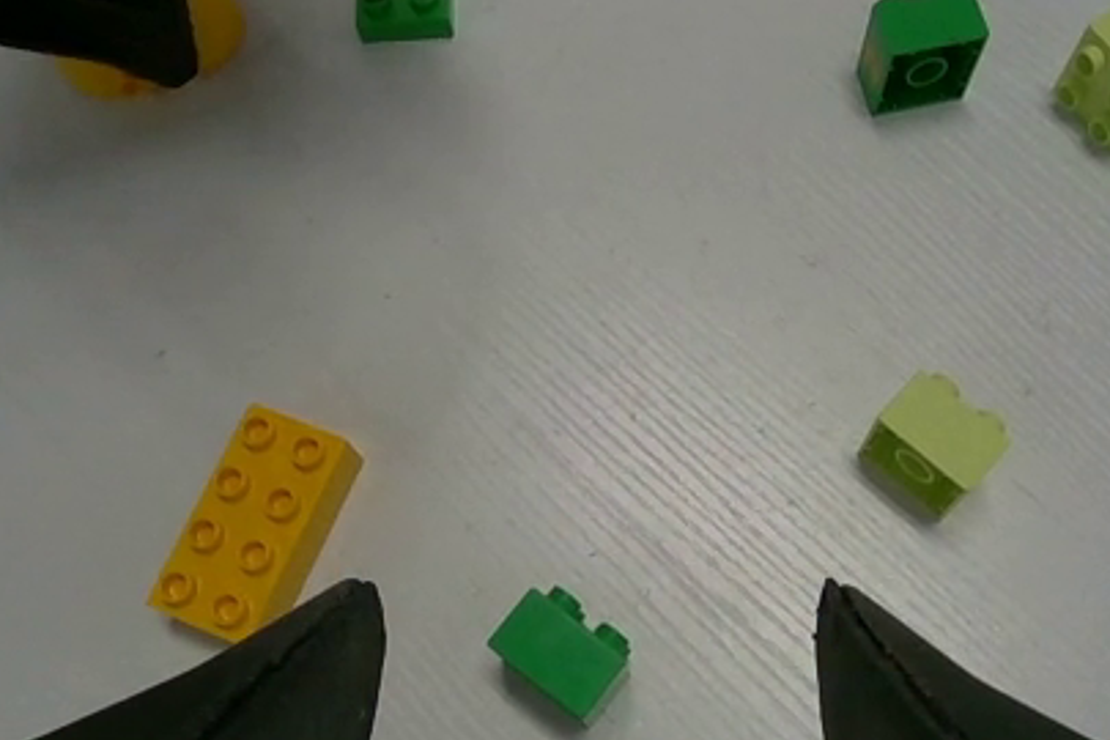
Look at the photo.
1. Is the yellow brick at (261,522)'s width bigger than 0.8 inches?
Yep.
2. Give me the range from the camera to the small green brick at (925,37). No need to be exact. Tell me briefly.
The camera is separated from the small green brick at (925,37) by 13 inches.
